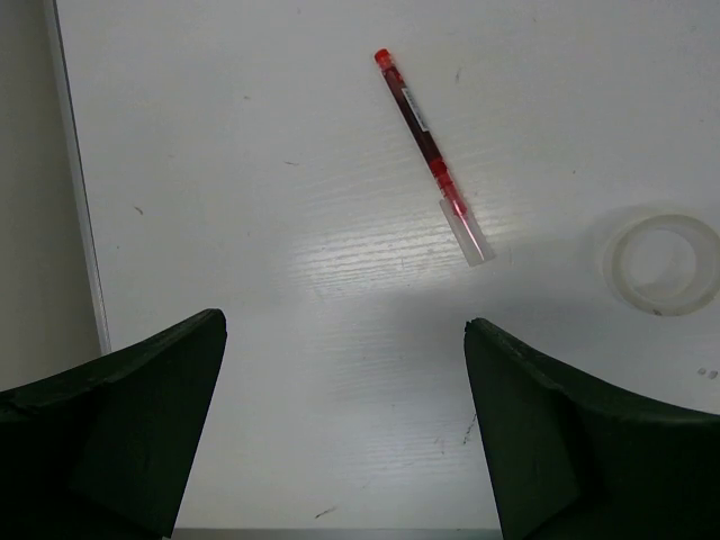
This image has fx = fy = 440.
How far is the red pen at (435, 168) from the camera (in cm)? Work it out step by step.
Physical size ≈ 14.1 cm
Edge pixels: (378, 52), (482, 261)
Size in pixels = √((482 - 378)² + (261 - 52)²) = 233 px
Depth = focal length × physical size / size in pixels = 440 × 14.1 / 233 = 26.6 cm
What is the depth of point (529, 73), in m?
0.25
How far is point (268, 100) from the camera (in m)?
0.29
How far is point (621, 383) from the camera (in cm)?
24.0
